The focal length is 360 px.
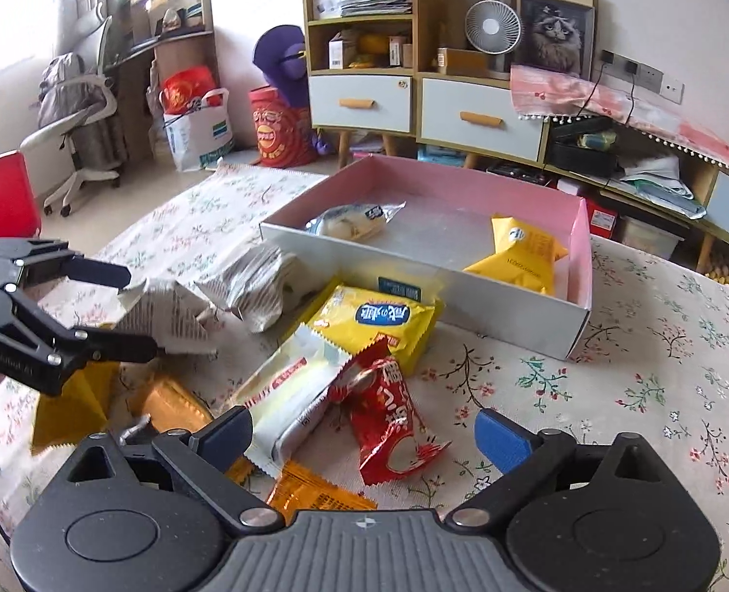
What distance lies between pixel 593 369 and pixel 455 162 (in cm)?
100.5

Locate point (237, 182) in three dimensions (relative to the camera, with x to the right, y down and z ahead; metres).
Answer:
(-0.183, -0.167, 0.487)

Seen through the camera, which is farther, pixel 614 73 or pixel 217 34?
pixel 217 34

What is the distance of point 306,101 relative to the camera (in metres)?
1.20

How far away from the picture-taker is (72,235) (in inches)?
48.53

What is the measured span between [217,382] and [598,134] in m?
1.02

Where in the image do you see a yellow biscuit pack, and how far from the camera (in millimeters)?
[381,323], 219 millimeters

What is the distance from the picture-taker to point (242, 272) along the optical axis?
9.72 inches

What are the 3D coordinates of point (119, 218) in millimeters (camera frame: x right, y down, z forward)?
(-1053, -356, 1282)

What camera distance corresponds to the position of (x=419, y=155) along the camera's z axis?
44.75 inches

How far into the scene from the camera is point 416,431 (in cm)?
17.2

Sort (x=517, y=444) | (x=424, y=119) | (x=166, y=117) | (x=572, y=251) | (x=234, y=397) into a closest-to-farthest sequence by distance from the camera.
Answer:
(x=517, y=444)
(x=234, y=397)
(x=572, y=251)
(x=424, y=119)
(x=166, y=117)

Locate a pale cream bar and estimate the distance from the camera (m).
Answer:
[293, 394], 0.189 m

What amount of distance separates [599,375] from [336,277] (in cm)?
20.3

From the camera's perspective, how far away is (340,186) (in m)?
0.37

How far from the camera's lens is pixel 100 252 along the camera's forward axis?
370mm

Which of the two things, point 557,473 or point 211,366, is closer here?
point 557,473

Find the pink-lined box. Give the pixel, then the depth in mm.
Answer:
(578, 321), 192 mm

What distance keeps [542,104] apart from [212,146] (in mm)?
1412

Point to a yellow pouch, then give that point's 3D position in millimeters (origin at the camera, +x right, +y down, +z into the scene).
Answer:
(517, 255), at (103, -29, 230)

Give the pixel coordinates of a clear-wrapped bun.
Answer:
(354, 218)

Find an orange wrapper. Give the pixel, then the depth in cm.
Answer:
[317,492], 14.8 cm

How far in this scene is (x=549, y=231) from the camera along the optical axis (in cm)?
34.7
